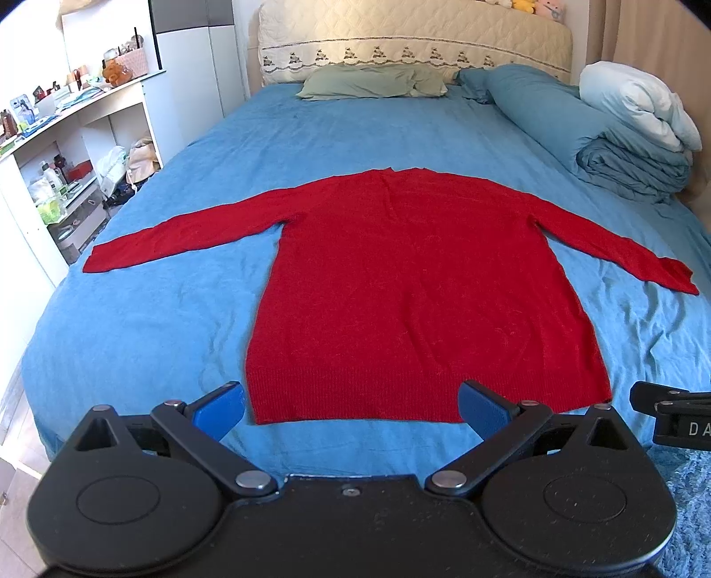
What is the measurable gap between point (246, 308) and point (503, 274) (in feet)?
1.18

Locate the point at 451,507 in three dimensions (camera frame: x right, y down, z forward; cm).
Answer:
(1.9, 3.8, 5.2)

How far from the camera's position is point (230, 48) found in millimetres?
1343

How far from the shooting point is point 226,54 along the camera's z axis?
1317 millimetres

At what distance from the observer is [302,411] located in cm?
30.8

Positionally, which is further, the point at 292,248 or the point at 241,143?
the point at 241,143

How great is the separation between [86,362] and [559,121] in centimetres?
120.0

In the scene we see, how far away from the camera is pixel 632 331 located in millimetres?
352

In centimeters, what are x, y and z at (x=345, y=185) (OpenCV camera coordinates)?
(-1.3, -23.9, 62.8)

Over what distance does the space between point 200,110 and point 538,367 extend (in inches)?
62.08

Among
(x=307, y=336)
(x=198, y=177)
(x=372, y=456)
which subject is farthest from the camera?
(x=198, y=177)

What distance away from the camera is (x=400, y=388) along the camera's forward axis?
0.32 meters

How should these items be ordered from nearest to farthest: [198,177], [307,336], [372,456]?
[372,456], [307,336], [198,177]

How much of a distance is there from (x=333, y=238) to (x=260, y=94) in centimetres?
130.5

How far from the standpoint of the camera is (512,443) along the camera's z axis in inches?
2.78

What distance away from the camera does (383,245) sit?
1.583ft

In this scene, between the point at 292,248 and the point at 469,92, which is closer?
the point at 292,248

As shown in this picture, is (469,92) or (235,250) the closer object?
(235,250)

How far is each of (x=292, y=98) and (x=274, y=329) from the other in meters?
1.30

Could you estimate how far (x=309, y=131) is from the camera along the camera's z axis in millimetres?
909

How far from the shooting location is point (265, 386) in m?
0.33

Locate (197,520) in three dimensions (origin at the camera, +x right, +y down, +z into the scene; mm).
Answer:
(-28, 39, 44)

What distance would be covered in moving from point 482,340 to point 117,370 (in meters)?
0.46
